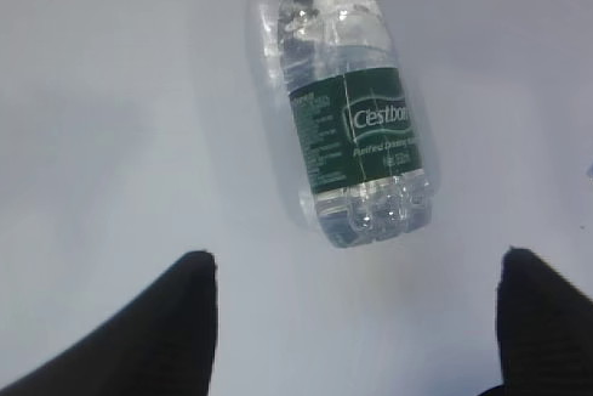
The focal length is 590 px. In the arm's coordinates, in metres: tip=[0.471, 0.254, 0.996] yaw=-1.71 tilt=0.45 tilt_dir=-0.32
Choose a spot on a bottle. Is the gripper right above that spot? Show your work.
Bottle: pixel (347, 119)
Going straight down, the gripper lands at: (322, 225)
Error right in the picture ≈ 0.011 m
Error up in the picture ≈ 0.052 m
Picture right, in the arm's axes = (cos(yaw), sin(yaw)) = (cos(-1.71), sin(-1.71)) = (-0.139, -0.990)
Picture up, in the arm's axes = (-sin(yaw), cos(yaw)) = (0.990, -0.139)
Move = error right × picture right + error up × picture up = 0.011 × (-0.139, -0.990) + 0.052 × (0.990, -0.139) = (0.050, -0.018) m
New position = tip + move = (0.471, 0.254) + (0.050, -0.018) = (0.521, 0.236) m
Length of the move = √(0.050² + (-0.018)²) = 0.053 m
Lined up (within 0.02 m)? 0.053 ≥ 0.02, so no
